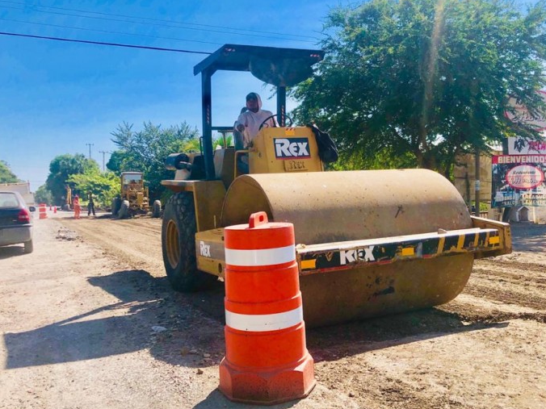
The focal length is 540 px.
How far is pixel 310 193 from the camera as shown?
461 centimetres

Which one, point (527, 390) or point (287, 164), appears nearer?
point (527, 390)

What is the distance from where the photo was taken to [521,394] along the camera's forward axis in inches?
126

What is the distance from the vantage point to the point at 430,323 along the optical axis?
4919mm

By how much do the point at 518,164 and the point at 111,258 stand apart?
12.9 m

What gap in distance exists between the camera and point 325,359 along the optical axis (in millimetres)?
3988

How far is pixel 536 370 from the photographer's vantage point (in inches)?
141

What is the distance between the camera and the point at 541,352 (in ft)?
12.9

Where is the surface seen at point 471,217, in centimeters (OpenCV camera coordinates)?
(190, 12, 516)

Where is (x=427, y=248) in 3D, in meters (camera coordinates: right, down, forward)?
(1.27, 0.36, 4.42)

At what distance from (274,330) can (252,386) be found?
0.35 metres

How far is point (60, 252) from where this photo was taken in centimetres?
1197

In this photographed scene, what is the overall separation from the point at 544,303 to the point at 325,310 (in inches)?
103

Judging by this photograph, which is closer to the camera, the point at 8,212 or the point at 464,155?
the point at 8,212

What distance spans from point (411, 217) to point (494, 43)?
13678mm

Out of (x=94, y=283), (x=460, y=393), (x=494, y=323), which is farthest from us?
(x=94, y=283)

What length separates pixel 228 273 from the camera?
11.2 feet

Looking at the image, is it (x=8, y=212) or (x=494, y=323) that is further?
(x=8, y=212)

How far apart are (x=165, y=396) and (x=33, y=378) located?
1.12 metres

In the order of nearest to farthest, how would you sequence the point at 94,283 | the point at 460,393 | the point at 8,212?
1. the point at 460,393
2. the point at 94,283
3. the point at 8,212

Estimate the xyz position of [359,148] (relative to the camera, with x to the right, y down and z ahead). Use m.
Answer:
(2.88, -1.88, 17.78)

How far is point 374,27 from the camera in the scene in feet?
55.8

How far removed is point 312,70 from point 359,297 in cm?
338
